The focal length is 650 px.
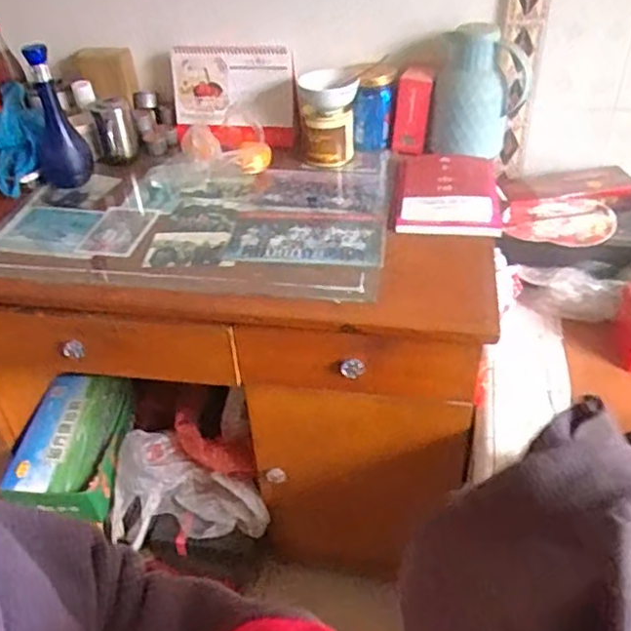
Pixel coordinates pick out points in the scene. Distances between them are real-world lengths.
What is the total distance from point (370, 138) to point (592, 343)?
0.56 metres

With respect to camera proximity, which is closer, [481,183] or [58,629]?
[58,629]

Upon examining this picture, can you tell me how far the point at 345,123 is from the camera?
119.8 cm

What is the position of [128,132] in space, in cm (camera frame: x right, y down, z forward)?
(-39.2, -38.3, 132.7)

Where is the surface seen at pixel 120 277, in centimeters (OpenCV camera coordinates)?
(-31.1, -6.1, 102.1)

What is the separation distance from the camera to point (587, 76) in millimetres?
1179

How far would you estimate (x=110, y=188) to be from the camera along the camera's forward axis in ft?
4.10

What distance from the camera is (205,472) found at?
4.304ft

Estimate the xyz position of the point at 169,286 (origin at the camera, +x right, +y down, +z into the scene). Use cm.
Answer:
(-22.8, -4.6, 100.3)

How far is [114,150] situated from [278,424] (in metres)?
0.68

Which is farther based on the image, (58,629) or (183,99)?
(183,99)

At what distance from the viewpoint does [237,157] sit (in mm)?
1180

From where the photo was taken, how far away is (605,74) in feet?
3.85

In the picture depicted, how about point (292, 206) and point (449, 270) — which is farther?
point (292, 206)

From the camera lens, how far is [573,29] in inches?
43.86

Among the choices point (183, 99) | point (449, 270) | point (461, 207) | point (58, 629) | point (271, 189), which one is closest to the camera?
point (58, 629)

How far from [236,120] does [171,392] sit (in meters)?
0.62

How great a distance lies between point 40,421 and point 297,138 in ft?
2.66

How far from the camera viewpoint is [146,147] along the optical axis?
53.78 inches

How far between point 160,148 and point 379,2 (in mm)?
543

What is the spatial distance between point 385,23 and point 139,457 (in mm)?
1027

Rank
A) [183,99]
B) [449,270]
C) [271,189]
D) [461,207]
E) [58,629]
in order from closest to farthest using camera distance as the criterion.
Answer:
[58,629], [449,270], [461,207], [271,189], [183,99]

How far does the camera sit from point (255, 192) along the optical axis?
46.71 inches
